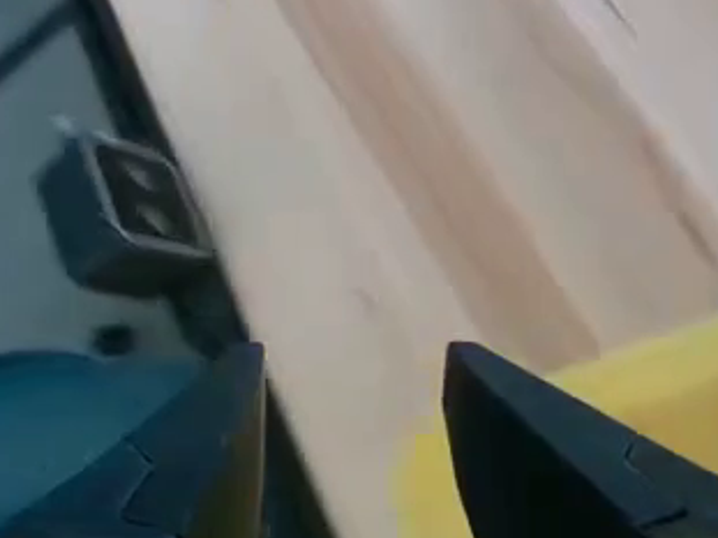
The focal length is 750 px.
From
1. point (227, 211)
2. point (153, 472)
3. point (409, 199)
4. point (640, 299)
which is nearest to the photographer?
point (153, 472)

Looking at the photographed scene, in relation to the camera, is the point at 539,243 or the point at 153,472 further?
the point at 539,243

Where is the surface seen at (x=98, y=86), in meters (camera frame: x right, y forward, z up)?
(-0.111, 0.311, 0.078)

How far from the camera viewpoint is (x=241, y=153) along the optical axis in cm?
27.1

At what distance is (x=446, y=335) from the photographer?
0.751ft

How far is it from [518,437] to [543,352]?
13.8cm

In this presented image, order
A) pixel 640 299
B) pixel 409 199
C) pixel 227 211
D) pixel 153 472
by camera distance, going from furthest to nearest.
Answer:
pixel 227 211 → pixel 409 199 → pixel 640 299 → pixel 153 472

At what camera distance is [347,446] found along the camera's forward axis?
0.775ft

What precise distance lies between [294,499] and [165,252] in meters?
0.089

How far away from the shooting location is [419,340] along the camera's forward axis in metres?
0.233

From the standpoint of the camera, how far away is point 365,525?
0.230m

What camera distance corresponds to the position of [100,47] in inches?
12.26

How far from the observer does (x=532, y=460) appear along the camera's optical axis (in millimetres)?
81

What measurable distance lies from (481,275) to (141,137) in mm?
147

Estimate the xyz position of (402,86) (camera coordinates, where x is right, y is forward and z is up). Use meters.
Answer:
(0.014, 0.249, 0.060)

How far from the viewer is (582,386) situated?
0.211 metres

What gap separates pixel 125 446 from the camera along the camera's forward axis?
0.072 m

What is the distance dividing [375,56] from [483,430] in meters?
0.186

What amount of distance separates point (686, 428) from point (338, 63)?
157 mm

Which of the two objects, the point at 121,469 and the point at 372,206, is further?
the point at 372,206

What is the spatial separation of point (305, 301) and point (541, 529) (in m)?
0.176

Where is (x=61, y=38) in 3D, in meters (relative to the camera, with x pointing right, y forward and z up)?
(-0.136, 0.330, 0.105)
